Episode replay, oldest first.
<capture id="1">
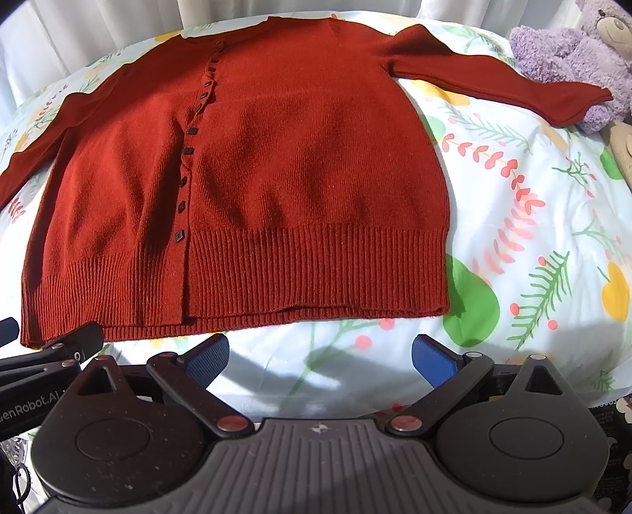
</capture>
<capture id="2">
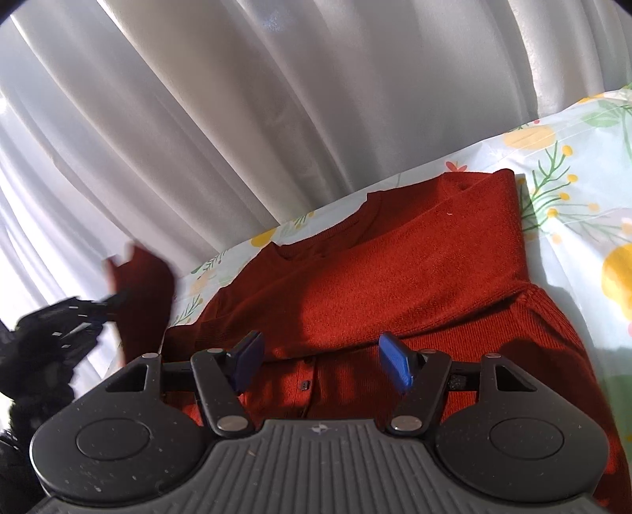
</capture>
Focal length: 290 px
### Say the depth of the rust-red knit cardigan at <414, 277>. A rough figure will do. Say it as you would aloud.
twenty-four centimetres

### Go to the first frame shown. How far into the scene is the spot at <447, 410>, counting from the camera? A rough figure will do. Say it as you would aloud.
six centimetres

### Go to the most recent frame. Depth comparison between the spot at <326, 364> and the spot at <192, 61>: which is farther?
the spot at <192, 61>

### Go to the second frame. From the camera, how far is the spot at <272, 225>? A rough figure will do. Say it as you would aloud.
fifty-two centimetres

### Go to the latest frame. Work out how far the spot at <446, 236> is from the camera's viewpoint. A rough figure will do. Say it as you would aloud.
twenty-five centimetres

